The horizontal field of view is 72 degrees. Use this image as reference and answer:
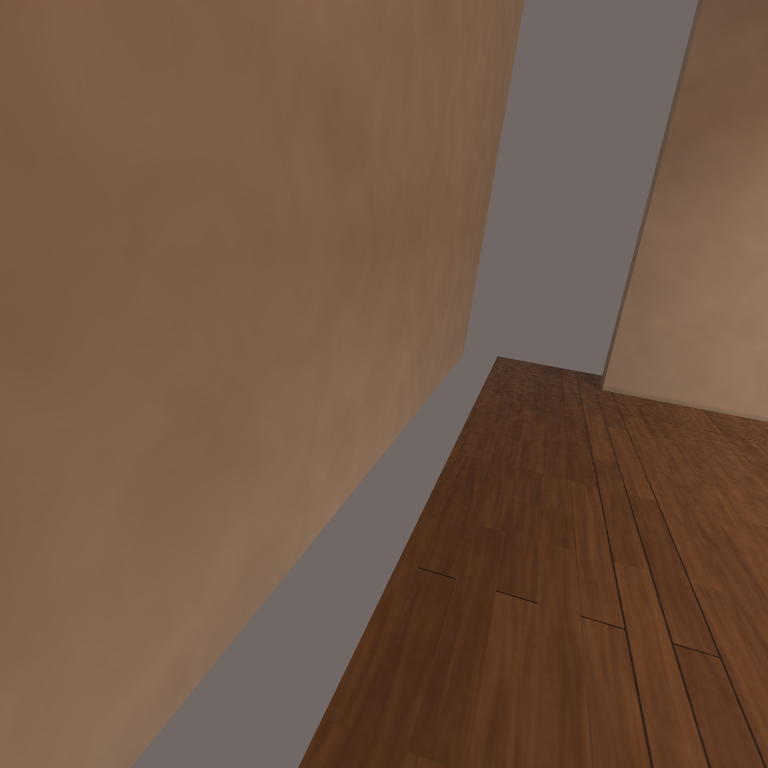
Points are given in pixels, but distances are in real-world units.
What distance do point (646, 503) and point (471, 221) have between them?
7.381 ft

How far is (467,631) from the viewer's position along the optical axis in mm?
1493

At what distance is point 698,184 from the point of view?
372.1 centimetres

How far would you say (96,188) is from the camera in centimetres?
68.3

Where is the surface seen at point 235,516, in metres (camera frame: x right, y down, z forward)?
(-0.349, 0.311, 1.232)

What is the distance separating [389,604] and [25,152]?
1399 mm

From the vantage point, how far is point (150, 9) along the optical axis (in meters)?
0.708

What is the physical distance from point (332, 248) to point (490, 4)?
2.303 meters

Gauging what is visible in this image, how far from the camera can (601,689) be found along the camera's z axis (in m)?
1.355

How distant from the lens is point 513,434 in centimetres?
304.4

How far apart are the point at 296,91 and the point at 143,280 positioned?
1.924 ft

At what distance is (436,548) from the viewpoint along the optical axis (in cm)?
186.2

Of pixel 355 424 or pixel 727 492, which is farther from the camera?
pixel 727 492

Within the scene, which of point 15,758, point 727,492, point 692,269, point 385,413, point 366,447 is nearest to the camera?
point 15,758

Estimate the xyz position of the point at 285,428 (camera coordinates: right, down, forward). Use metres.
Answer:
(-0.264, 0.119, 1.403)

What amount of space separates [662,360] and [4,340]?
14.228 feet

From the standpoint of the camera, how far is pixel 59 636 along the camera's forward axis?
0.779 metres

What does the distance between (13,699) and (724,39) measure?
4.763 metres

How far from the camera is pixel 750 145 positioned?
11.740ft

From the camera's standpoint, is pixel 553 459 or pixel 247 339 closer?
pixel 247 339

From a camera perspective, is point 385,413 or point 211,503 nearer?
point 211,503

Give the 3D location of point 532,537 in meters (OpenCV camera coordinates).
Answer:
(0.569, 0.588, 2.010)

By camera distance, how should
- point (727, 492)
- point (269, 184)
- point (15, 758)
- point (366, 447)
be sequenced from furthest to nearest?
point (727, 492)
point (366, 447)
point (269, 184)
point (15, 758)
